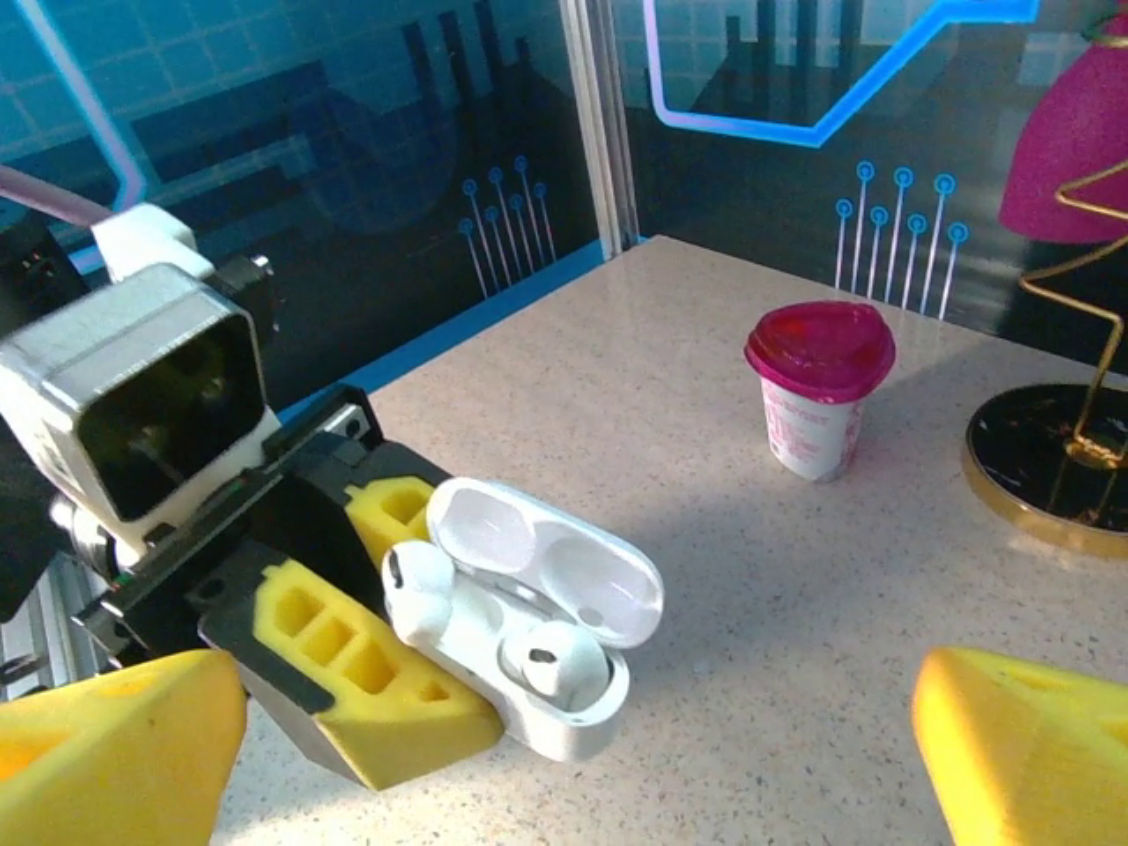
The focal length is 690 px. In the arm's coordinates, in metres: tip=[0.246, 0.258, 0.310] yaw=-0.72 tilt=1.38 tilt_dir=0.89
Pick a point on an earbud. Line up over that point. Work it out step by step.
Earbud: pixel (416, 571)
Where the gripper would land: below the picture
Error right in the picture ≈ -0.039 m
Error up in the picture ≈ 0.047 m
Picture right, in the arm's axes = (cos(yaw), sin(yaw)) = (cos(-0.72), sin(-0.72)) = (0.752, -0.659)
Picture up, in the arm's axes = (-sin(yaw), cos(yaw)) = (0.659, 0.752)
Move = error right * picture right + error up * picture up = -0.039 * (0.752, -0.659) + 0.047 * (0.659, 0.752) = (0.002, 0.061) m
Goal = tip + move = (0.246, 0.258) + (0.002, 0.061) = (0.248, 0.319) m
Distance to move = sqrt(0.002^2 + 0.061^2) = 0.061 m
Lined up already (within 0.02 m)? 0.061 >= 0.02, so no
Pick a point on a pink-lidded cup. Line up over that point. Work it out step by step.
Pink-lidded cup: pixel (820, 356)
Where the gripper would land: below the picture
Error right in the picture ≈ 0.133 m
Error up in the picture ≈ 0.336 m
Picture right, in the arm's axes = (cos(yaw), sin(yaw)) = (cos(-0.72), sin(-0.72)) = (0.752, -0.659)
Picture up, in the arm's axes = (-sin(yaw), cos(yaw)) = (0.659, 0.752)
Move = error right * picture right + error up * picture up = 0.133 * (0.752, -0.659) + 0.336 * (0.659, 0.752) = (0.321, 0.165) m
Goal = tip + move = (0.246, 0.258) + (0.321, 0.165) = (0.567, 0.423) m
Distance to move = sqrt(0.321^2 + 0.165^2) = 0.361 m
Lined up already (within 0.02 m)? 0.361 >= 0.02, so no
